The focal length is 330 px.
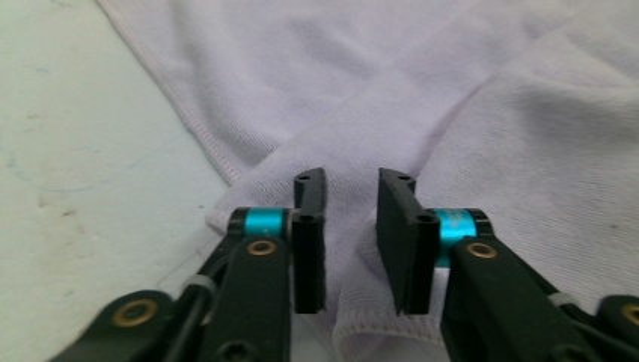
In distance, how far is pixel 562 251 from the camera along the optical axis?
0.415 feet

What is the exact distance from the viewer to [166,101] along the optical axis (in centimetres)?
17.8

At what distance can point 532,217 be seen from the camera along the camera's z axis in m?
0.14

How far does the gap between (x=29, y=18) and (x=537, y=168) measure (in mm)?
308

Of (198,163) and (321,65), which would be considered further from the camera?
(321,65)

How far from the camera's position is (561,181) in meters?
0.15

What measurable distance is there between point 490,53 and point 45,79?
10.32 inches

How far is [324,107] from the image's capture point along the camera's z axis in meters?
0.18

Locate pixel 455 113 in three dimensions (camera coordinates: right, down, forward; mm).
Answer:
(74, -37, 178)

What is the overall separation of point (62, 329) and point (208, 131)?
0.332ft

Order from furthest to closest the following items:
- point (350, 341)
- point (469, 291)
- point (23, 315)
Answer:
point (23, 315) → point (350, 341) → point (469, 291)

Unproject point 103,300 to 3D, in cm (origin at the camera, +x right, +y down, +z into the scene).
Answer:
(-8.4, 4.6, 12.6)

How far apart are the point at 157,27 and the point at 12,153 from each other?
0.11 metres

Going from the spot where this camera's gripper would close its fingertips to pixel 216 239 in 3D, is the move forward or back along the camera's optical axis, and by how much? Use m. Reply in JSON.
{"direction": "forward", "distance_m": 0.027}

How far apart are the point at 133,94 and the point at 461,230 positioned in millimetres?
180

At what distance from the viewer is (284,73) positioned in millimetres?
193

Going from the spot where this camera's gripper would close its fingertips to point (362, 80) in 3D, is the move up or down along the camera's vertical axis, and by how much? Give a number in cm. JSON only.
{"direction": "up", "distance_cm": 6.6}

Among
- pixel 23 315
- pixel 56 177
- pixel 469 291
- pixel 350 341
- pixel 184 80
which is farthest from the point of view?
pixel 184 80

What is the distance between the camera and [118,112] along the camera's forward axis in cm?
17.2

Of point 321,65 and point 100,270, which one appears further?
point 321,65

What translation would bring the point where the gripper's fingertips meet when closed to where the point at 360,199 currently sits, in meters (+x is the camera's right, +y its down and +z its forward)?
(0.008, 0.001, 0.028)

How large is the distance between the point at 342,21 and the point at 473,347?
203mm

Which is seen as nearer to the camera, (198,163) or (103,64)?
(198,163)

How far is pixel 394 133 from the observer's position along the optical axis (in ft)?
0.55

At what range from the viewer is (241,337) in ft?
0.16

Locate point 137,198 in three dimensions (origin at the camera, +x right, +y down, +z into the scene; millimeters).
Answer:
(-83, 8, 148)

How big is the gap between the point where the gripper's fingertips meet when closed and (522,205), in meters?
0.08
